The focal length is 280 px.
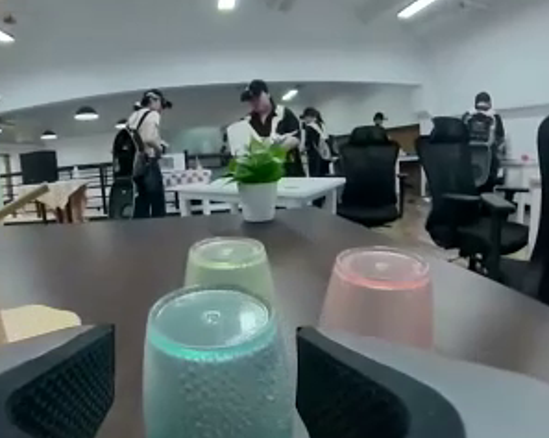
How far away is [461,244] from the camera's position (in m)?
1.533

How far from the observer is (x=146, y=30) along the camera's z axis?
3535mm

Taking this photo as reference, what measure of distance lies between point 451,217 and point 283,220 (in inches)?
51.45

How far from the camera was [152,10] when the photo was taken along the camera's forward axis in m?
3.423

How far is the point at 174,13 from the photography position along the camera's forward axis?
355.7cm

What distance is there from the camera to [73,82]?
11.324 feet

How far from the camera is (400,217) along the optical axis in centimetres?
222.6

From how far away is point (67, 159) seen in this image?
4458 millimetres

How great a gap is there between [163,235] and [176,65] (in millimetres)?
4337

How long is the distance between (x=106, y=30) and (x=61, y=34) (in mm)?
795

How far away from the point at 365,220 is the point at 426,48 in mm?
4569

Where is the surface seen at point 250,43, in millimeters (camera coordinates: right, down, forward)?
(-286, -2879, 4092)

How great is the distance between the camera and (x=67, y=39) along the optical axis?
315.8 cm

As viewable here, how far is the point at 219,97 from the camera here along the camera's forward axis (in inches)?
191.12

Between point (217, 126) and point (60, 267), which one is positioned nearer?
point (60, 267)

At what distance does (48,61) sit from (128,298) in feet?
17.140

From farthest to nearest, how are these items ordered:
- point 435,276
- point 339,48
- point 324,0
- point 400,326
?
point 339,48 > point 324,0 > point 435,276 > point 400,326

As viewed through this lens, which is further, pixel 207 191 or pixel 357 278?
pixel 207 191

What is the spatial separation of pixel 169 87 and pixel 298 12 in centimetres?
255.8

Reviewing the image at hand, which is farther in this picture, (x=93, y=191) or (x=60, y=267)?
(x=93, y=191)

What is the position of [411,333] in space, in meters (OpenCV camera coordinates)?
(0.075, 0.061, 0.146)

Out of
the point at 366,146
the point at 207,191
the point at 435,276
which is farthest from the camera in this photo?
the point at 366,146

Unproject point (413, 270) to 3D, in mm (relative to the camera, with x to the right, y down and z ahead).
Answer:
(79, 29, 158)
